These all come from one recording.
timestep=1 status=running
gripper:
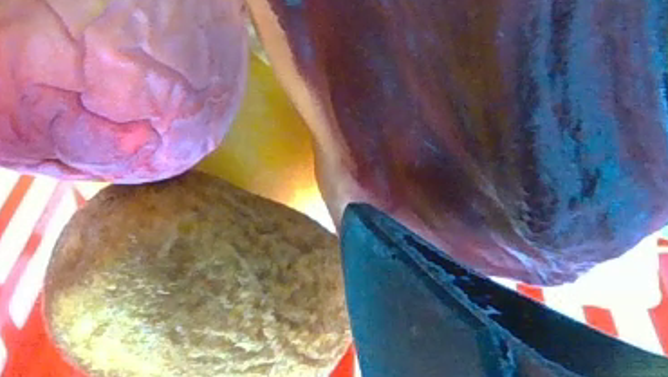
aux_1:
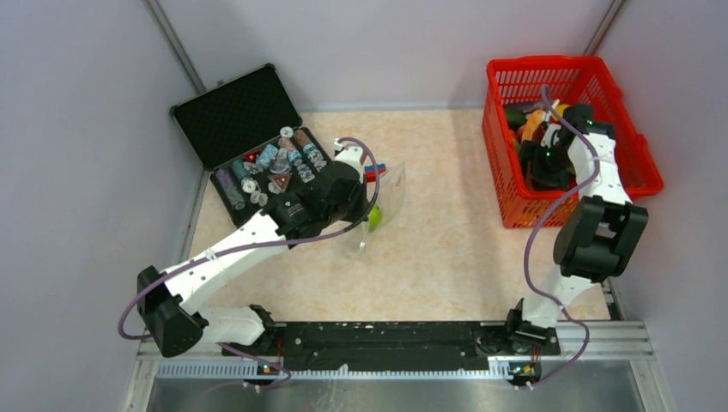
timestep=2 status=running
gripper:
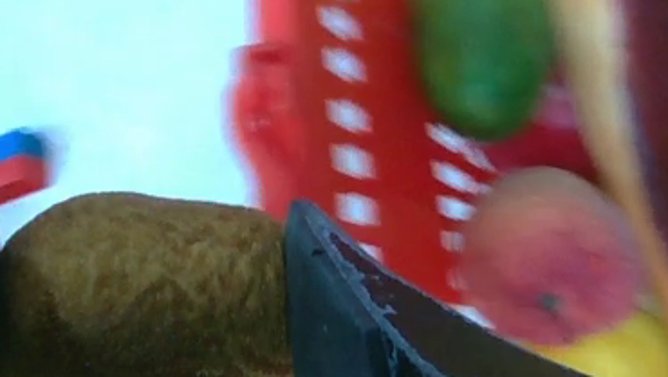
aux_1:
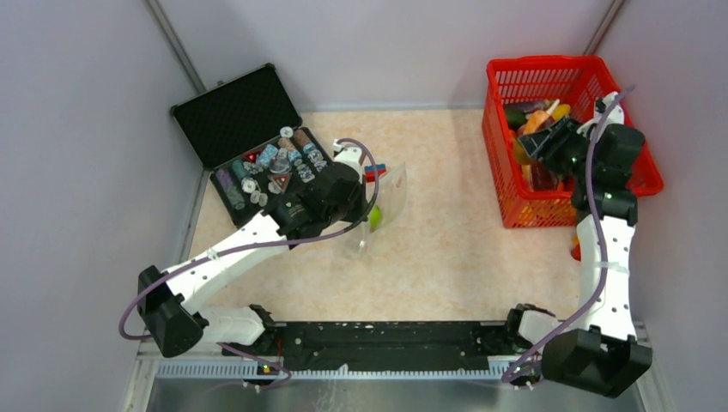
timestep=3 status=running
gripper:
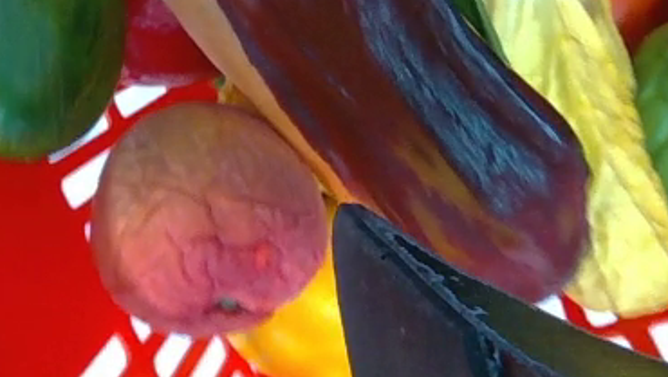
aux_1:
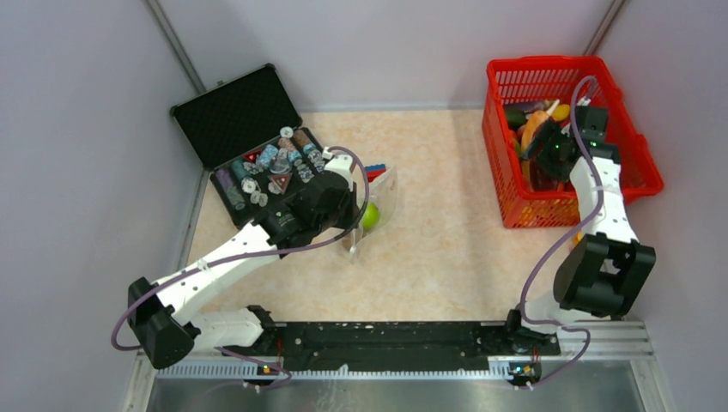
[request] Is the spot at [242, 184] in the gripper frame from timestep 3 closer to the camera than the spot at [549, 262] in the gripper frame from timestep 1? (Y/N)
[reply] N.
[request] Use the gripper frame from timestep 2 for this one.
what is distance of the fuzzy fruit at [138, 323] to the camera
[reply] Roughly 12.1 cm.
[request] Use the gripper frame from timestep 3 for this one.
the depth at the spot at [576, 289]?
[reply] Roughly 21.4 cm.
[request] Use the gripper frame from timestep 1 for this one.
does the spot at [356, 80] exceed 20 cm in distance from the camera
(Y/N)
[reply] N.
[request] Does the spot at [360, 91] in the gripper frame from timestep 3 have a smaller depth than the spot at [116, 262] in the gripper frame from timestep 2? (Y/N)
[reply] N.
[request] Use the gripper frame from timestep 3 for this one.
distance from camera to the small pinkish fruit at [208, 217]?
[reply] Roughly 19.1 cm.
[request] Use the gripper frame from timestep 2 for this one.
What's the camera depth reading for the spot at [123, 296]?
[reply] Roughly 12.1 cm.
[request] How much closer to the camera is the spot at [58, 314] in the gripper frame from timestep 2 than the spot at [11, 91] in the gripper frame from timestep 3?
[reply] 3.7 cm.
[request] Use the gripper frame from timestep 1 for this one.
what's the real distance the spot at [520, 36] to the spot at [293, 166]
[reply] Roughly 9.1 cm.
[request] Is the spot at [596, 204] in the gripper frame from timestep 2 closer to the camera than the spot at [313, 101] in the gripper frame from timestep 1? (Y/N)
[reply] N.
